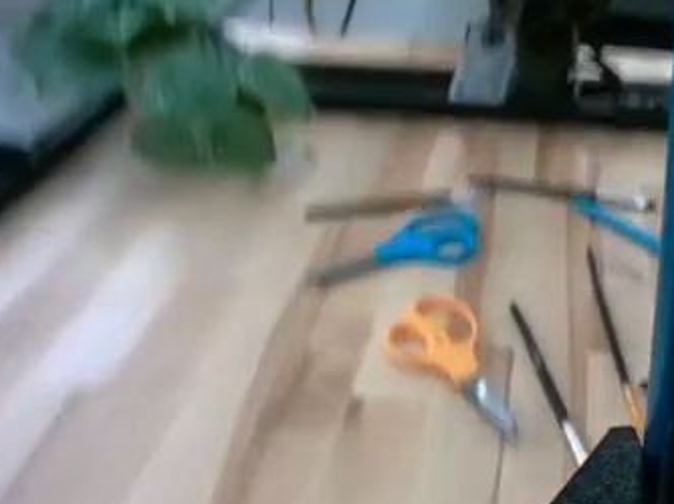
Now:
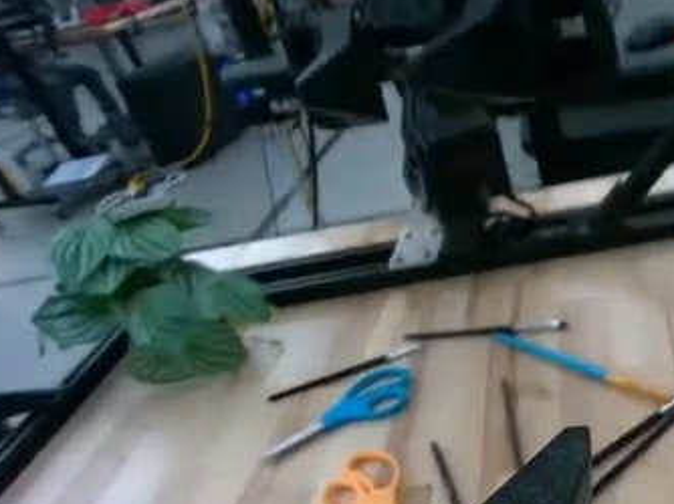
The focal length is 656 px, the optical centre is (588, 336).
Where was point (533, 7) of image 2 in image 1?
out of view
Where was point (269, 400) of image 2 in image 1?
[307, 213]
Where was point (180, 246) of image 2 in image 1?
[211, 5]
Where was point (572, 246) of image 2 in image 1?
[657, 122]
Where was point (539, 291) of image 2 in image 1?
[621, 162]
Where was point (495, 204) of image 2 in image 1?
[582, 53]
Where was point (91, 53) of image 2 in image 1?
out of view
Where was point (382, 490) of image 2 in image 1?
[458, 344]
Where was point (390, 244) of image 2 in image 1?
[443, 69]
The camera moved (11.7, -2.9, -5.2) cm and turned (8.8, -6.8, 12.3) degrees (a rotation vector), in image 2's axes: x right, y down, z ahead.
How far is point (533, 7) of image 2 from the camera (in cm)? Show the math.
Same point in image 1: out of view, so can't triangulate
Depth ≈ 31.9 cm
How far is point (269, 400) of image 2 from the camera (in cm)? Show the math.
Same point in image 1: (307, 213)
Lens distortion: small
Corrected for the turn = (307, 213) rotated by (-8.8, 6.8, -12.3) degrees = (389, 369)
Shift in x = 389 − 269 = 120 px
Pixels from centre = 389 − 588 = -199 px
Depth = (focal length × move right − pixels from centre × move ahead) ÷ shift = (656 × 11.7 − (-199) × (-5.2)) ÷ 120 = (7675.2 − 1034.8) ÷ 120 = 6640.4 ÷ 120 = 55.3 cm
